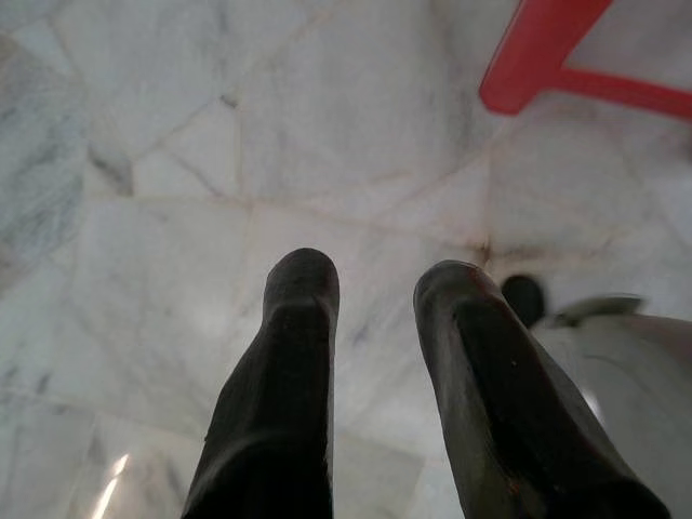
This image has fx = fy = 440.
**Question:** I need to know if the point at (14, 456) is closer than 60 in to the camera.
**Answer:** Yes

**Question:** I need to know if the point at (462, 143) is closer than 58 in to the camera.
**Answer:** Yes

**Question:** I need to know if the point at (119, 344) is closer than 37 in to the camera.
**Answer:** Yes

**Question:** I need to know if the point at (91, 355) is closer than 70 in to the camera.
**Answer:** Yes

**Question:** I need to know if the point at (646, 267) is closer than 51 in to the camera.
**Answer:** Yes

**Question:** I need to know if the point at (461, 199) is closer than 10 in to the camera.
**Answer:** No

